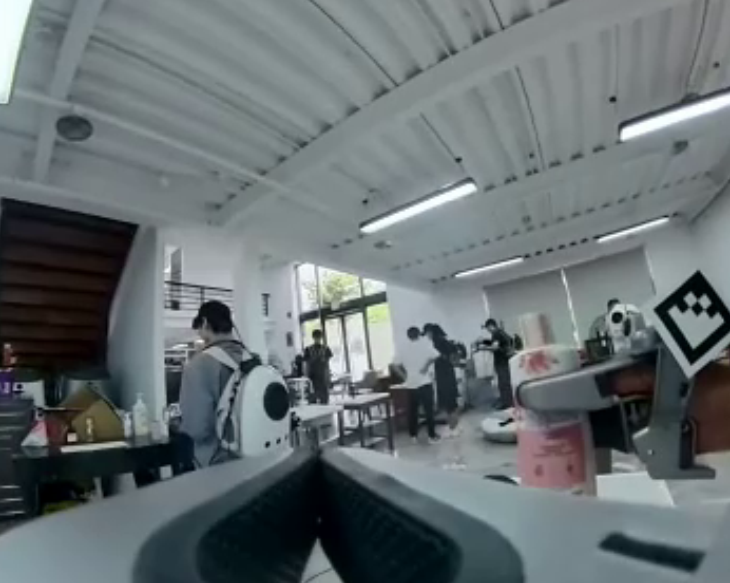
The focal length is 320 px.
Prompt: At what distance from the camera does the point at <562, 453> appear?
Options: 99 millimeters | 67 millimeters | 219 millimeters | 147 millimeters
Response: 219 millimeters

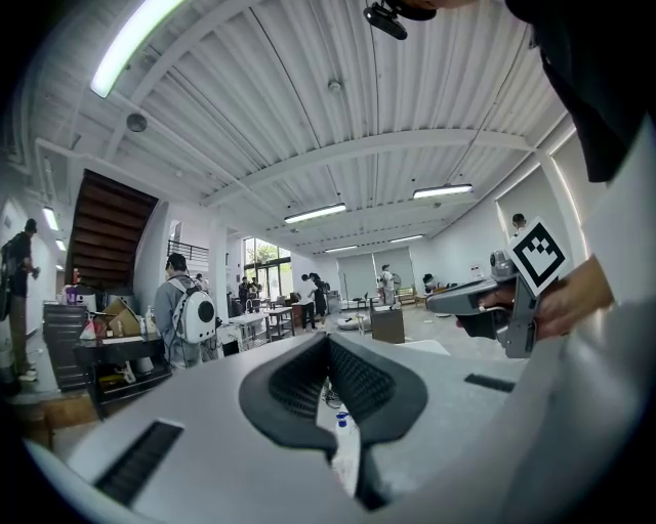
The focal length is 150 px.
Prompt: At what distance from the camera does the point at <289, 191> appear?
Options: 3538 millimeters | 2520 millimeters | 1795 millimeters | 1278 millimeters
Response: 2520 millimeters

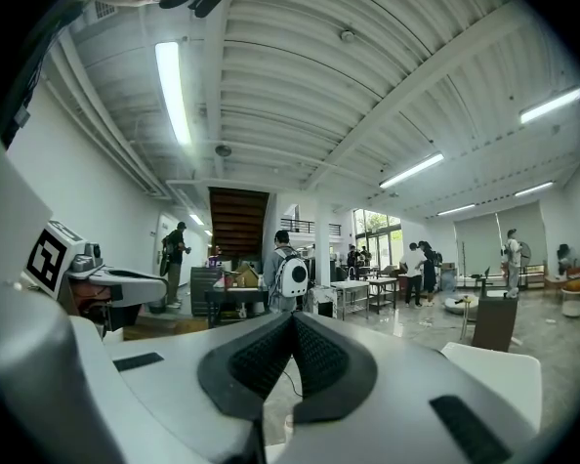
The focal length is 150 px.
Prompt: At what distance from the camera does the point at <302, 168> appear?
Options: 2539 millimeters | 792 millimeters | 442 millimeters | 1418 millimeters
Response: 2539 millimeters

